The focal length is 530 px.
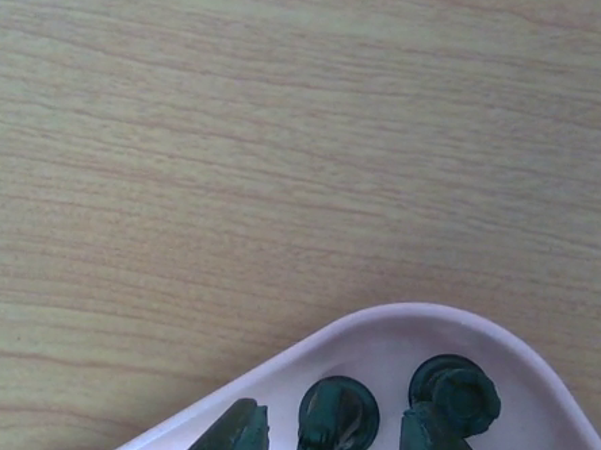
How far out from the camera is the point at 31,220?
15.2cm

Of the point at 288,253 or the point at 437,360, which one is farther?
the point at 288,253

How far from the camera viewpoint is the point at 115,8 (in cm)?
16.5

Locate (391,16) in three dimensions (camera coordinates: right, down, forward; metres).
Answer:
(0.025, -0.056, 0.144)

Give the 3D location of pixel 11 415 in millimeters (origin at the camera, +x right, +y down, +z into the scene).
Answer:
(-74, 49, 137)

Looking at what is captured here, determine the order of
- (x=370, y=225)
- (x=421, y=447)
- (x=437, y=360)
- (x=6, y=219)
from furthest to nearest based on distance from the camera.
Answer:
(x=6, y=219), (x=370, y=225), (x=437, y=360), (x=421, y=447)

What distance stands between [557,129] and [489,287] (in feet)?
0.140

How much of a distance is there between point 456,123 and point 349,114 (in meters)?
0.027

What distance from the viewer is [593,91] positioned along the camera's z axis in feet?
0.416

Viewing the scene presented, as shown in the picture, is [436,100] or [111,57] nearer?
[436,100]

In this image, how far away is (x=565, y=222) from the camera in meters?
0.120

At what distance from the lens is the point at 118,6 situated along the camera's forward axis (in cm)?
16.5

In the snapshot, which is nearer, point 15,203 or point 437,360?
point 437,360

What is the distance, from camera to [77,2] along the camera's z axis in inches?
6.66

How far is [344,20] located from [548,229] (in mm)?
78

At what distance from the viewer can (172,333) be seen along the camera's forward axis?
13.4cm

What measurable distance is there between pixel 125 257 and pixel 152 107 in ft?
0.142

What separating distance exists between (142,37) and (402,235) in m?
0.097

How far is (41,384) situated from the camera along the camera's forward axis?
0.453ft

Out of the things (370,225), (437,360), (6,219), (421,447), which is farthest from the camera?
(6,219)

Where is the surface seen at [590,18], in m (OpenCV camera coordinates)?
(0.074, -0.053, 0.132)

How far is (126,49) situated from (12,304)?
0.079 metres

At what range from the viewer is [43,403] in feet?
0.447
